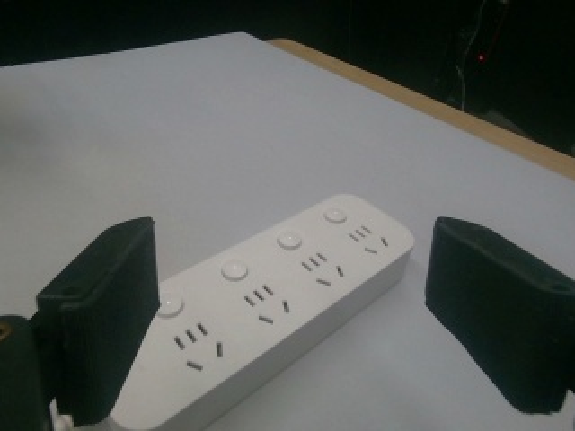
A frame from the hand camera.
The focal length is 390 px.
Depth to the power strip seen at (275, 297), please. Give it in centimetres. -> 20.8 cm
Looking at this photo, what's the depth of the spot at pixel (6, 254)? Give it in centimetres. -> 24.3 cm
From this vantage point, how far off is the spot at pixel (466, 410)? Give it in centimetres. -> 20.9 cm
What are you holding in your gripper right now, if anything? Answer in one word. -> Nothing
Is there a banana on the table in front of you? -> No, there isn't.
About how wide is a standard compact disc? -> A standard compact disc is about 12 centimetres across.
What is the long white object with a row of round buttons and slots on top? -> It is a power strip.
The spot at pixel (313, 124) from the spot at pixel (480, 255), distance? Give it in centimetres. -> 37.2 cm
